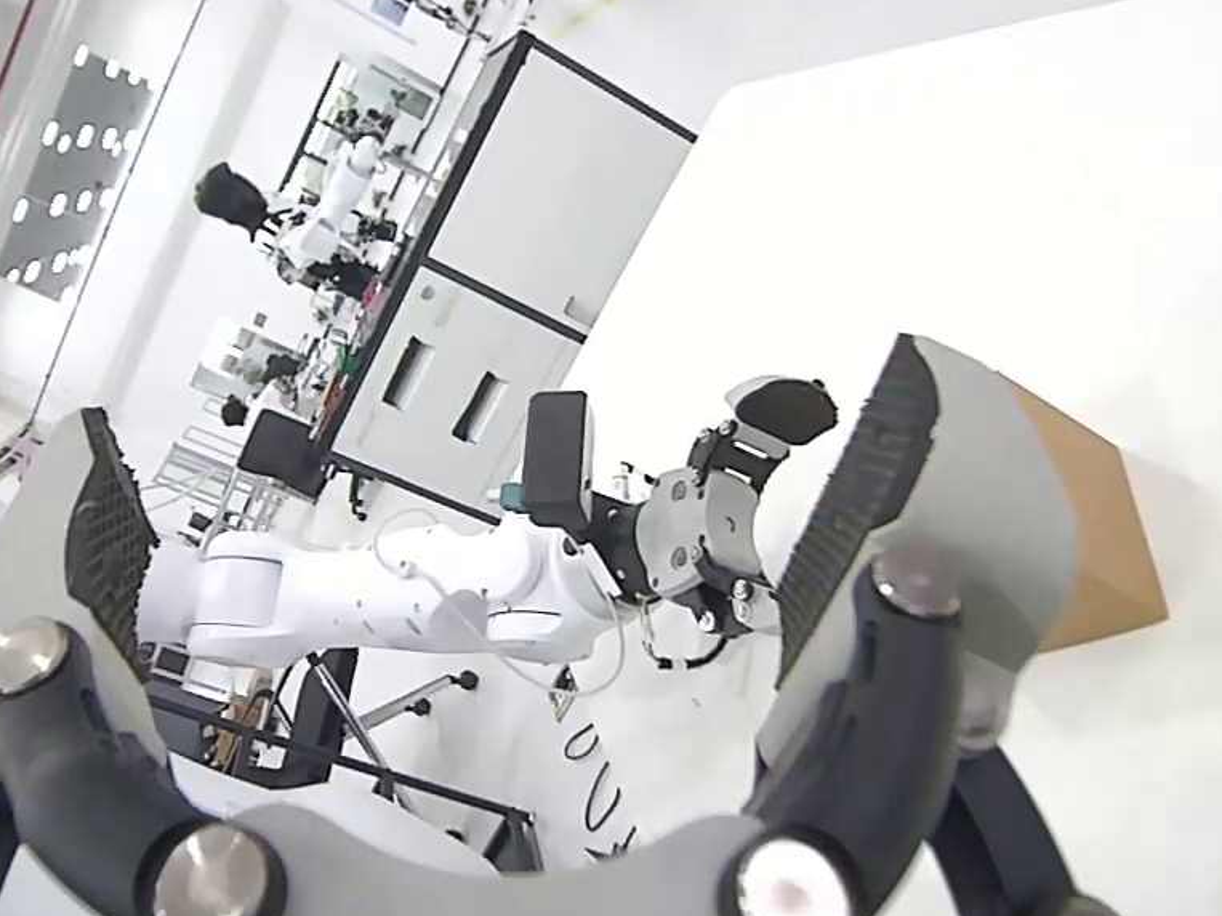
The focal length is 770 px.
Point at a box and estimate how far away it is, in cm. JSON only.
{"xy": [1117, 593], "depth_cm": 27.6}
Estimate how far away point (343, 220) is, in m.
2.387
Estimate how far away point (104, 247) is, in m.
5.937
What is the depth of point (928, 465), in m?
0.086
